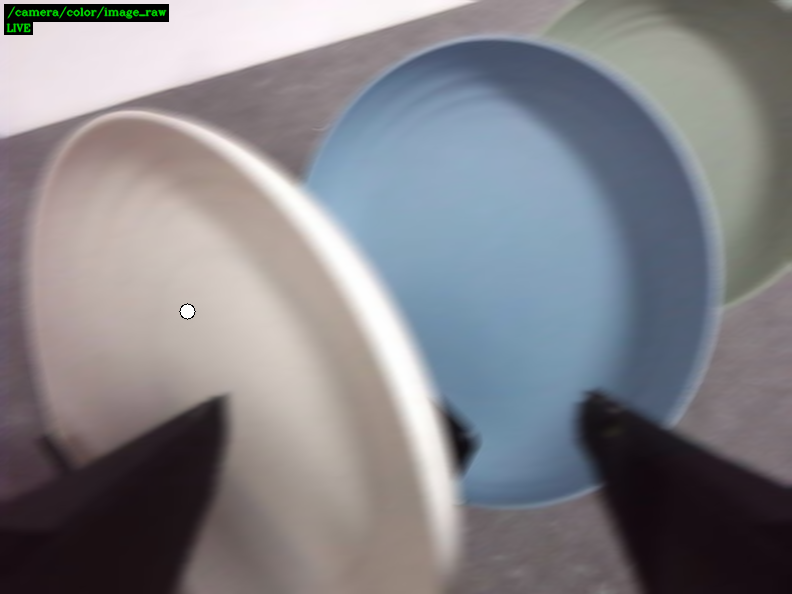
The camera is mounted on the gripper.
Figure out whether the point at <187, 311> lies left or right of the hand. left
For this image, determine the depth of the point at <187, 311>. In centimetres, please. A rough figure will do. 19
